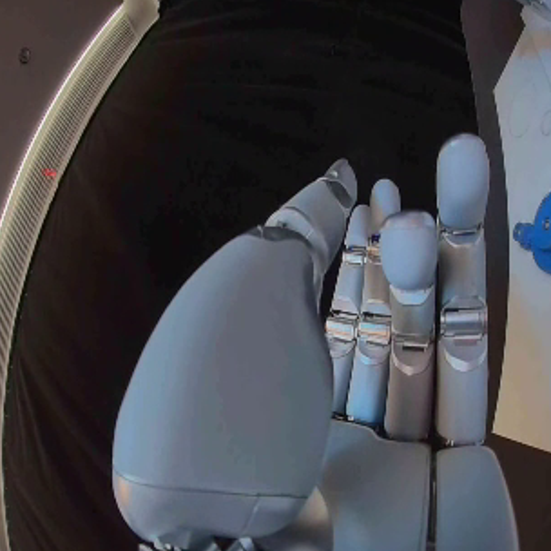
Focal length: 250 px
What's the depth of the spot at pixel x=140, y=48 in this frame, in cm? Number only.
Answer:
102.0
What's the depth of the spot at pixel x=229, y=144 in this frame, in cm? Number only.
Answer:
75.5
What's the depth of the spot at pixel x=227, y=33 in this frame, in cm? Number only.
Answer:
87.9
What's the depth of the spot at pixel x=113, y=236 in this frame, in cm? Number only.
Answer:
79.1
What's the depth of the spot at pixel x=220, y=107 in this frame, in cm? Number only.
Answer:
79.5
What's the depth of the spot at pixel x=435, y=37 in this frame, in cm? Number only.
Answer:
69.0
